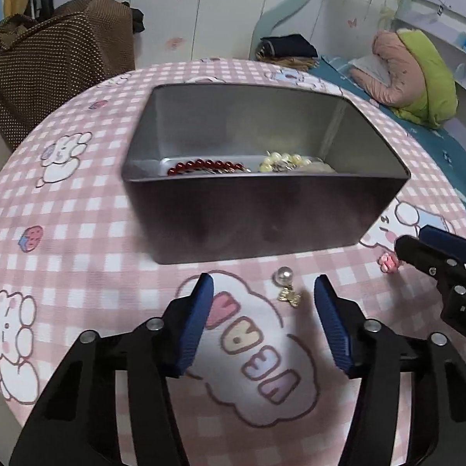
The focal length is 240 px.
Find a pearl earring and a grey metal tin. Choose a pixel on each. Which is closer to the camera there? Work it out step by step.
Pearl earring: pixel (287, 287), depth ≈ 13.6 cm
Grey metal tin: pixel (263, 217), depth ≈ 11.2 cm
Compare the depths: 11.2 < 13.6
Closer: grey metal tin
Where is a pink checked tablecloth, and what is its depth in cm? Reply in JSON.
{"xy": [69, 217], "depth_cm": 13.2}
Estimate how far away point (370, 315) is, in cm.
13.3
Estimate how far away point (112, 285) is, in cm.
11.5
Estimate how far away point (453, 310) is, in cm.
7.7
